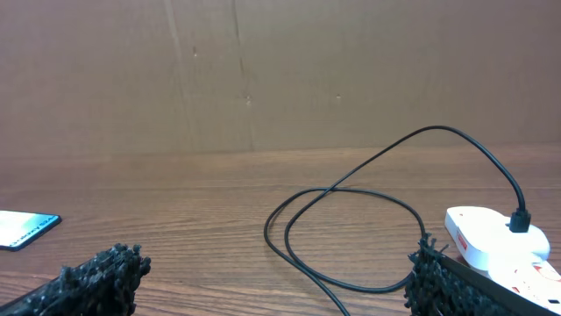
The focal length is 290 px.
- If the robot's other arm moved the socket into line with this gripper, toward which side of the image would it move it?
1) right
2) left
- 2
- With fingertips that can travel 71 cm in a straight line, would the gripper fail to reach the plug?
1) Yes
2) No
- 2
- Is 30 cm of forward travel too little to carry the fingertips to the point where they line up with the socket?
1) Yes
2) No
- 2
